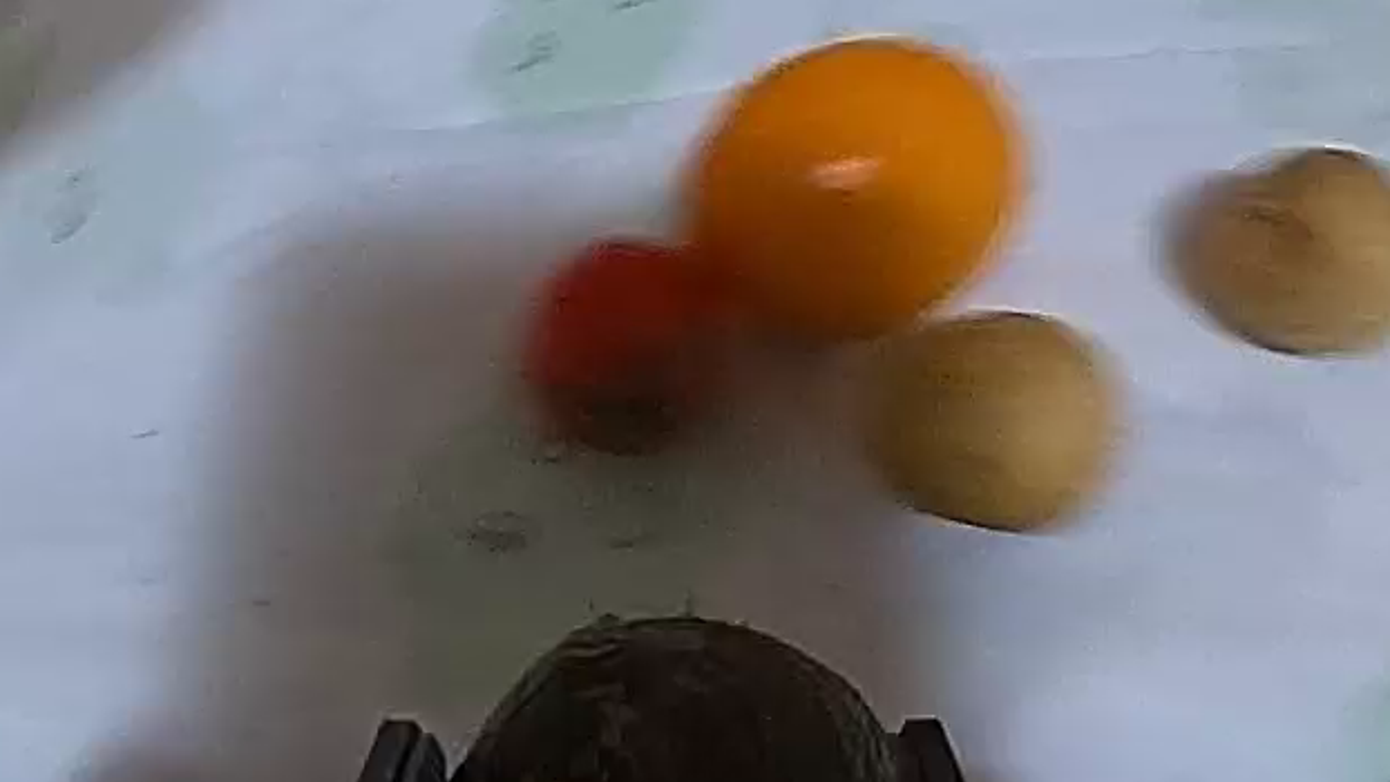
> Not the length, the width: how wide is the red fruit located at <633, 320>?
Options: 0.024 m | 0.052 m | 0.113 m | 0.011 m
0.024 m
